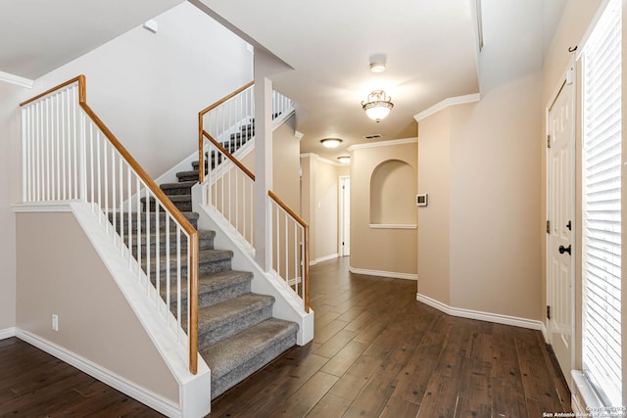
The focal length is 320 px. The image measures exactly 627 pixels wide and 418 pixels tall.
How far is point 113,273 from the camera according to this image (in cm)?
215

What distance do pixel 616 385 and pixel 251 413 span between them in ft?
6.19

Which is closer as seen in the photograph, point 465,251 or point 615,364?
point 615,364

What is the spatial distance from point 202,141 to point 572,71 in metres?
3.40

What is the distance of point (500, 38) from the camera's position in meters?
3.24

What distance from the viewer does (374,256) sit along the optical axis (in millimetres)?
5934

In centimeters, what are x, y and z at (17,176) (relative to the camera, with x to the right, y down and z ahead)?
(-289, -32, 308)

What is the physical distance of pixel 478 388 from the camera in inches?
87.0

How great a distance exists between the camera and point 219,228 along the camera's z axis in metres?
3.40

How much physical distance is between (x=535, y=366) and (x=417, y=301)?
1788 mm

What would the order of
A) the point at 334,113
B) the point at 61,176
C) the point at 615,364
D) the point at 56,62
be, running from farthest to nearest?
the point at 334,113 → the point at 61,176 → the point at 56,62 → the point at 615,364

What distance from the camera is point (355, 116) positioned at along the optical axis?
13.9ft

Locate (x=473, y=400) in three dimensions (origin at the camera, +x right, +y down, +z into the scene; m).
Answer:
(1.05, 1.26, 2.07)

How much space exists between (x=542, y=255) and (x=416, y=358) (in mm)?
1759

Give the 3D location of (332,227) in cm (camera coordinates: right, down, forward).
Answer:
(47, 46, 784)

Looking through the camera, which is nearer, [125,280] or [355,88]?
[125,280]

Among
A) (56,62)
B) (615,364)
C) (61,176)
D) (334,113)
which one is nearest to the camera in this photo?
(615,364)

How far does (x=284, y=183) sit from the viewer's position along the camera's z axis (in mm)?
4848

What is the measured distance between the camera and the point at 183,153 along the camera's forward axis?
474 cm

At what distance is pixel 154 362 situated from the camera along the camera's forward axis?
1.96 m

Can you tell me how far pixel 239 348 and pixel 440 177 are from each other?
2.97 m

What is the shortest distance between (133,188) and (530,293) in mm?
4768
